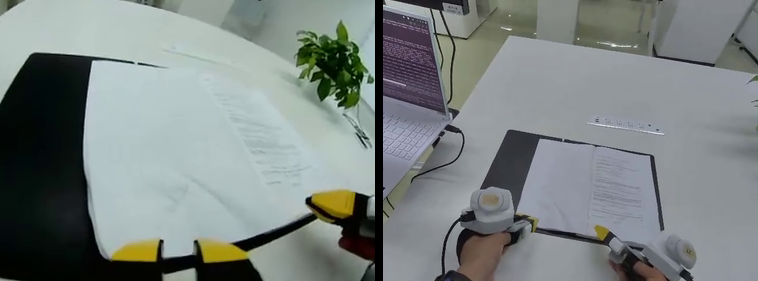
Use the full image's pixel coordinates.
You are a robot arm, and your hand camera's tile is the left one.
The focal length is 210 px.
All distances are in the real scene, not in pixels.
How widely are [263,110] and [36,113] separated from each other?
378 mm

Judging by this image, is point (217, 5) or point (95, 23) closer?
point (95, 23)

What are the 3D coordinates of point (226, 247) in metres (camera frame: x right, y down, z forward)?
(0.019, 0.051, 0.090)

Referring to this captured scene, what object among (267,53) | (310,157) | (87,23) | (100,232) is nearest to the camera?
(100,232)

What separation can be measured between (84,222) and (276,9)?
11.173 ft

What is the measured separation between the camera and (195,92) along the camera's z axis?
0.330m

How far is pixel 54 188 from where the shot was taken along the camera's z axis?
0.141 m

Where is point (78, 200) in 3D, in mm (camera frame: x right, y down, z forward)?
(-86, 47, 144)

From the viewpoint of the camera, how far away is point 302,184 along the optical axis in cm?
26.6

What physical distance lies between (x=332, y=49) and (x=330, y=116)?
0.299 metres

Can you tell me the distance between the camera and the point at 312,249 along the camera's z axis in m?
0.200

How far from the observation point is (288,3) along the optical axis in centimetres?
229.3

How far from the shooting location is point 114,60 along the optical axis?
32.4cm

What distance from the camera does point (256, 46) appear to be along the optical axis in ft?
3.808

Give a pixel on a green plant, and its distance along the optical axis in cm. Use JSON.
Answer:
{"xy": [334, 69], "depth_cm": 66.6}

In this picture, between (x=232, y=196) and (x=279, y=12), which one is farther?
(x=279, y=12)

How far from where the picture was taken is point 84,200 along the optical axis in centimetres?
14.6

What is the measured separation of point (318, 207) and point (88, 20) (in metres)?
0.609
